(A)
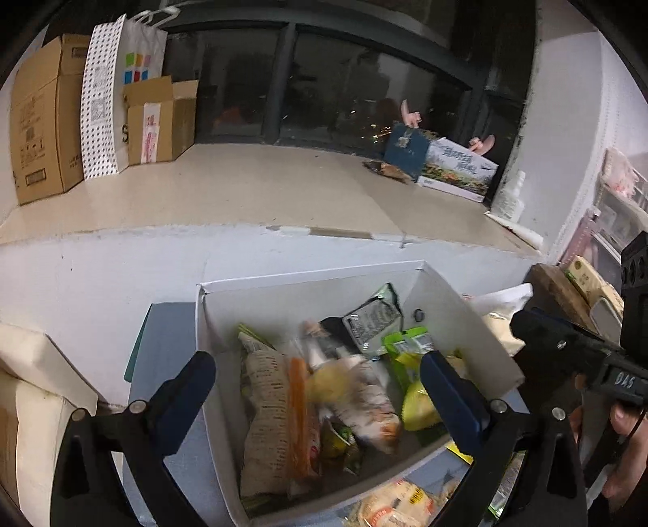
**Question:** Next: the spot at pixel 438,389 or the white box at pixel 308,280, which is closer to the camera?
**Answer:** the spot at pixel 438,389

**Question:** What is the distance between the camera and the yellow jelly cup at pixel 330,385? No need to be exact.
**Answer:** approximately 23 centimetres

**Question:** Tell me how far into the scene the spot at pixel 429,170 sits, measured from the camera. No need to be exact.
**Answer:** approximately 59 centimetres

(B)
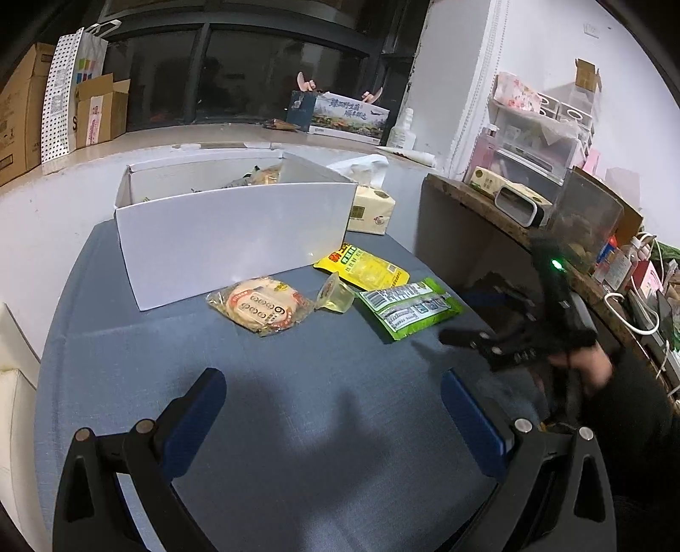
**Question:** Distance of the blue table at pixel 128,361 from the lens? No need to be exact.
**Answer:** approximately 18 centimetres

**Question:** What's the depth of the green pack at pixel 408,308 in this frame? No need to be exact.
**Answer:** approximately 30 centimetres

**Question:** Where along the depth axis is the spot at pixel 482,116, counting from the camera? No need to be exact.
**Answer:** approximately 61 centimetres

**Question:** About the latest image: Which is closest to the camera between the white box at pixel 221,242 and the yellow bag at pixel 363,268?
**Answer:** the white box

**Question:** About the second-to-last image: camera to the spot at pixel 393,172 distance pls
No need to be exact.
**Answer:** approximately 58 centimetres

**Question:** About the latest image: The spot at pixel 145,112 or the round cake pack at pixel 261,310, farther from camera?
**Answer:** the spot at pixel 145,112

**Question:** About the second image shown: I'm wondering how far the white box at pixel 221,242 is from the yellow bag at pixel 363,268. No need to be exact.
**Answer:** approximately 19 centimetres

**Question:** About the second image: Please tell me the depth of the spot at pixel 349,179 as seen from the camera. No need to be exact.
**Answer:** approximately 33 centimetres

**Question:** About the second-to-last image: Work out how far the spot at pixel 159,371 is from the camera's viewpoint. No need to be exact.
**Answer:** approximately 25 centimetres

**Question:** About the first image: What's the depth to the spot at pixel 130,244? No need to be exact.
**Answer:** approximately 26 centimetres

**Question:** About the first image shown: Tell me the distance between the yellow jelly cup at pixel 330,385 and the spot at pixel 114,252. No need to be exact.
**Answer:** approximately 33 centimetres

